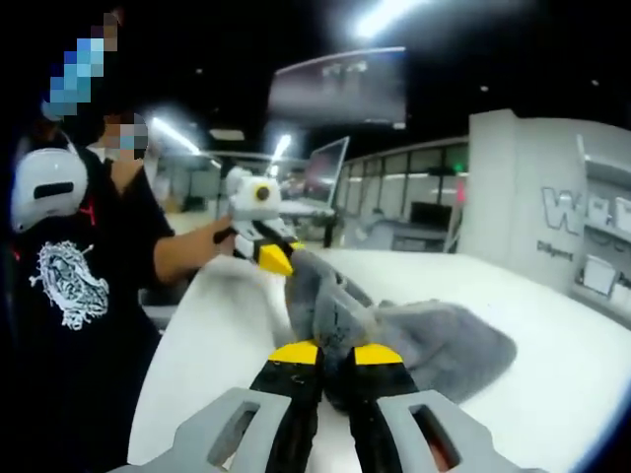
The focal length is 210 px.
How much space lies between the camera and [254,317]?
0.27 meters

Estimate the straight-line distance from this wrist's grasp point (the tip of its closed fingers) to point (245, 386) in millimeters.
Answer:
118

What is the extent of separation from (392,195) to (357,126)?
169.22 inches

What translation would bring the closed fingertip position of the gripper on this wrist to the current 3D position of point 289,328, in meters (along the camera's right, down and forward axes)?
(-0.064, 0.055, 0.131)

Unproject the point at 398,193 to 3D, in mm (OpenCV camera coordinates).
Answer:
(1566, -1161, 4427)

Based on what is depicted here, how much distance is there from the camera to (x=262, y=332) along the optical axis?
23.9 cm

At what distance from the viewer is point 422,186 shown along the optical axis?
149.98 inches

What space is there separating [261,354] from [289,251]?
13.2 centimetres

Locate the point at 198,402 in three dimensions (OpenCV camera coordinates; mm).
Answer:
(-111, 134, 113)

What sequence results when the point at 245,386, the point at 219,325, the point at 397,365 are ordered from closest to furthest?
the point at 397,365 < the point at 245,386 < the point at 219,325

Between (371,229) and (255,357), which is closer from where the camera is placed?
(255,357)

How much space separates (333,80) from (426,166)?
12.344ft

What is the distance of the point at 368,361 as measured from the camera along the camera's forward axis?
3.38 inches

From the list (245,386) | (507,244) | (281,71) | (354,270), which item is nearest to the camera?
(245,386)

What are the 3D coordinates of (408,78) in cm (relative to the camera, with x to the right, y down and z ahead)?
(25.4, -53.4, 47.3)

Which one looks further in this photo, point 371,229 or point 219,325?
point 371,229

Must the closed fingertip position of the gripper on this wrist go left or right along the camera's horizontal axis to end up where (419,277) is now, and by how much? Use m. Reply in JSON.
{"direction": "right", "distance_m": 0.240}

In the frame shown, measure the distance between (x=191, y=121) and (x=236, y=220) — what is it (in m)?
4.91

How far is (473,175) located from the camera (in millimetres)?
2134

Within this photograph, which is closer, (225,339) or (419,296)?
(225,339)

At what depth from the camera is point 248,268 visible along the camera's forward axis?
44.7 cm

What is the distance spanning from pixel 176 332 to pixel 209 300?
9.7 cm

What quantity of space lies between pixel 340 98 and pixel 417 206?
340.0cm

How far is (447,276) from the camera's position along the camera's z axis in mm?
573

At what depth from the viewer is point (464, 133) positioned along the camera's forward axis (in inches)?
105.35

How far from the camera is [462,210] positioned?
2.31 meters

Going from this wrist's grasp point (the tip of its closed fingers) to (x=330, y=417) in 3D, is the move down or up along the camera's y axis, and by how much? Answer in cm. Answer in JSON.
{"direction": "down", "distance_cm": 8.9}
